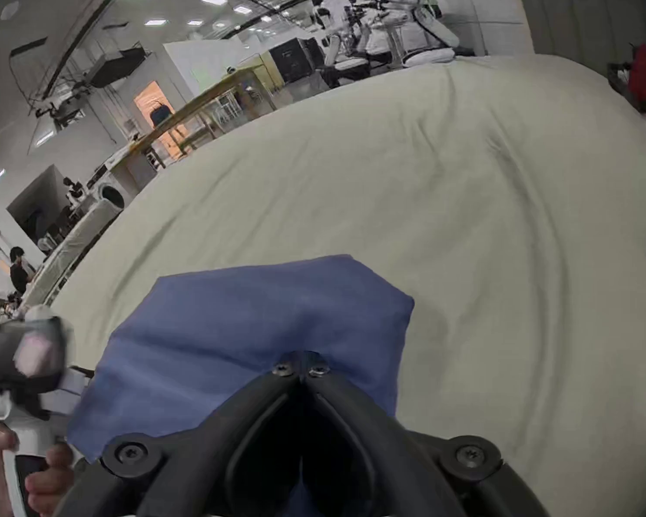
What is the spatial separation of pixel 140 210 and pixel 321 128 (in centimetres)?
66.5

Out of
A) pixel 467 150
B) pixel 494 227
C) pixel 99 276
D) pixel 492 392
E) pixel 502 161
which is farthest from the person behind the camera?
pixel 99 276

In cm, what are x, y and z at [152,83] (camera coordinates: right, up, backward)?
(-473.6, 498.0, -464.8)

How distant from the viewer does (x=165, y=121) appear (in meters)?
1.511

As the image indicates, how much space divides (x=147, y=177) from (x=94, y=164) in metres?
5.433

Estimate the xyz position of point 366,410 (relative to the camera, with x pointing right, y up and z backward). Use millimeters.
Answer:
(17, -56, -79)

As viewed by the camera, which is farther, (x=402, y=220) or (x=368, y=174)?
(x=368, y=174)

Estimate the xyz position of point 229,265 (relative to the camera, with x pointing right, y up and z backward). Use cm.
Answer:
(-9.7, -0.7, -24.5)

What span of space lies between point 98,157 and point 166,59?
3477 millimetres

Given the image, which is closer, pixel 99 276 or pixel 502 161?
pixel 502 161

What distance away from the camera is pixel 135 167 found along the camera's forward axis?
6.738 feet

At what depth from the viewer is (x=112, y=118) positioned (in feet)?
15.103

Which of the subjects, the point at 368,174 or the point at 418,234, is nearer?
the point at 418,234

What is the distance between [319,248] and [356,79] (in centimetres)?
364.7

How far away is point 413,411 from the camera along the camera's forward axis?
0.108m

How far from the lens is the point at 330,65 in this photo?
2790mm

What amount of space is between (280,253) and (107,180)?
9.571ft

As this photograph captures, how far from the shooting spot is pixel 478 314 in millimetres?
126

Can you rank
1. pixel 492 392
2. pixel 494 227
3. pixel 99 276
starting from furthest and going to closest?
1. pixel 99 276
2. pixel 494 227
3. pixel 492 392

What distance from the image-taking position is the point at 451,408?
10.2cm

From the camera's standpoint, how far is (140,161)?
2.148 meters

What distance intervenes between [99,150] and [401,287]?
8.678 meters

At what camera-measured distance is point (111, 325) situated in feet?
0.850
